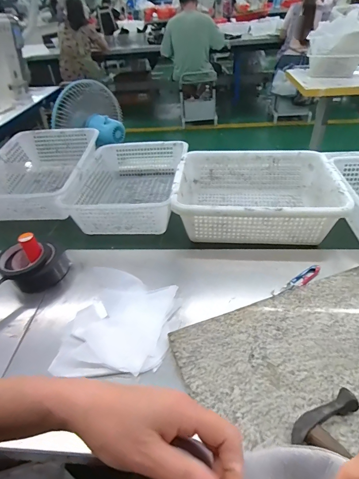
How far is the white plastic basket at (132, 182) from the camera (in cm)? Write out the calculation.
Opposite edges: (63, 202), (187, 144)
Physical size ≈ 40.9 cm
Size in pixels = sqrt((187 - 63)^2 + (202 - 144)^2) = 137 px
Focal length ≈ 300 px
Depth = focal length * physical size / size in pixels = 300 * 40.9 / 137 = 89.6 cm
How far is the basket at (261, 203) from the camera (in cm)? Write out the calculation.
Opposite edges: (171, 201), (353, 201)
Physical size ≈ 47.8 cm
Size in pixels = 353 - 171 = 182 px
Depth = focal length * physical size / size in pixels = 300 * 47.8 / 182 = 78.8 cm
